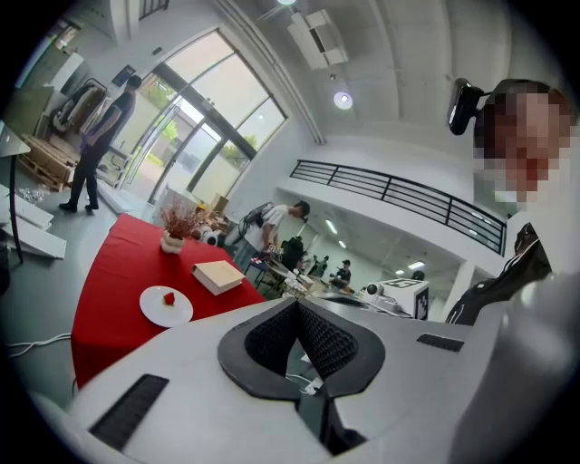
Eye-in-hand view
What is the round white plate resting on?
A table with a red cloth
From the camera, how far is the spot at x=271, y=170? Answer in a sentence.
The image puts the spot at x=271, y=170 at a depth of 3.80 m.
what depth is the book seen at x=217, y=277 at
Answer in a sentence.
Looking through the camera, the book seen at x=217, y=277 is about 0.52 m away.
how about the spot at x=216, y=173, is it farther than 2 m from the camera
Yes
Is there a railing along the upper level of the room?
Yes, a black railing runs along the upper level.
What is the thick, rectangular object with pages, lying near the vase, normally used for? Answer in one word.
Reading
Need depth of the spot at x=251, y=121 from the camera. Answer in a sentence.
Looking through the camera, the spot at x=251, y=121 is about 3.04 m away.
